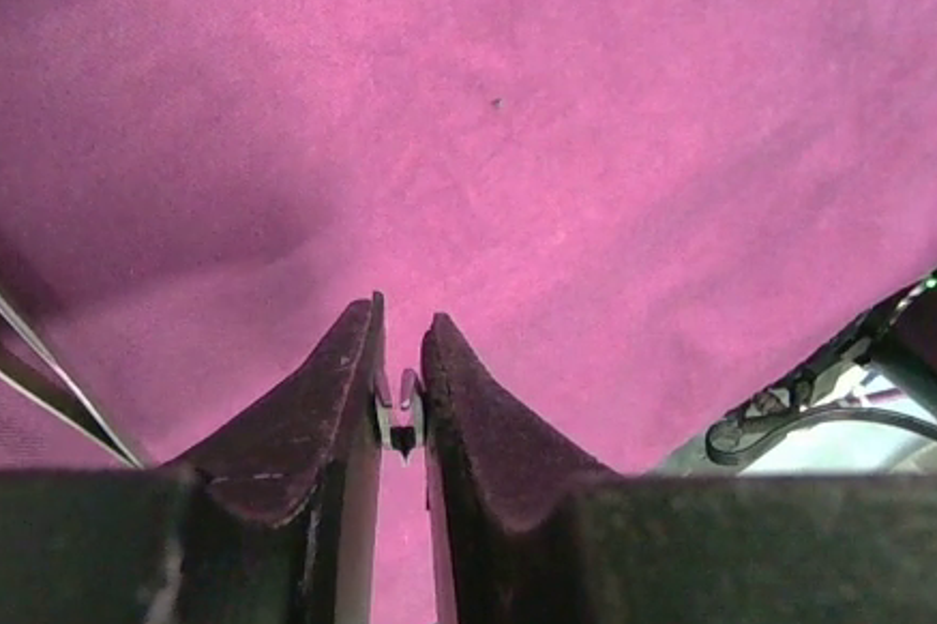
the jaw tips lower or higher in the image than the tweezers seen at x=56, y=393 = higher
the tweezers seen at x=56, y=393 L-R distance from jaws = left 2.4 in
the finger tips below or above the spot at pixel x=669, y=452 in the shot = above
